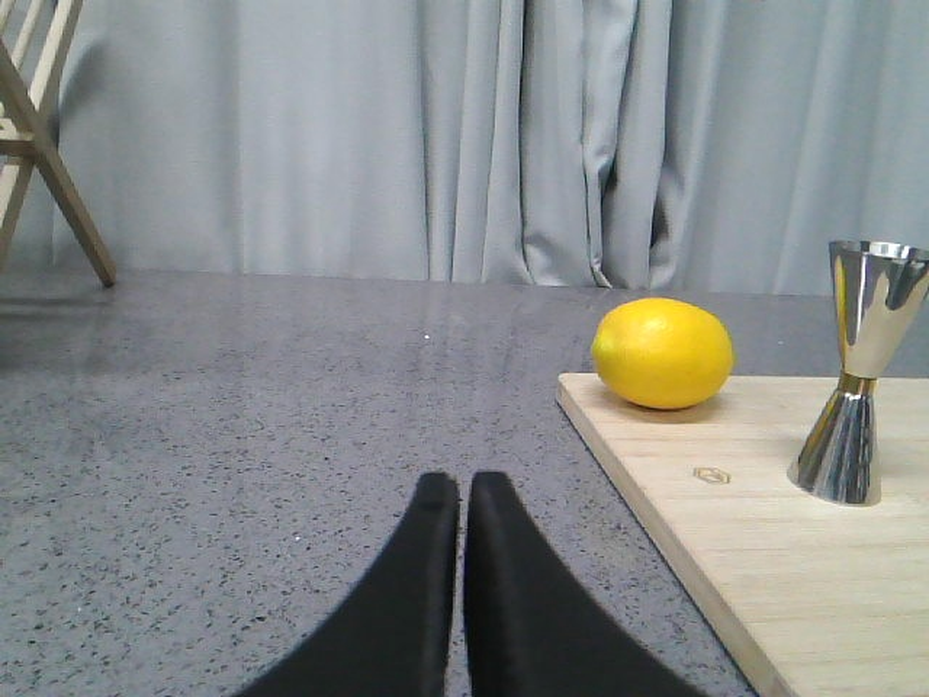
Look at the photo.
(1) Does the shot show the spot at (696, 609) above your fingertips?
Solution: no
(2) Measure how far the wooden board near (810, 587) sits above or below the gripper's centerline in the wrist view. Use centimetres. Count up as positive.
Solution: -11.6
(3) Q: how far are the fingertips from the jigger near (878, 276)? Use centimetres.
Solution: 26.4
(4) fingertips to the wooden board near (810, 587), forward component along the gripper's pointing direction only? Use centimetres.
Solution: 11.8
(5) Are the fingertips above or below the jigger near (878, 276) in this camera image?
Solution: below
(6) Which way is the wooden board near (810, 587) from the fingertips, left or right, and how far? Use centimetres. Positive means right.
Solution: 13.0
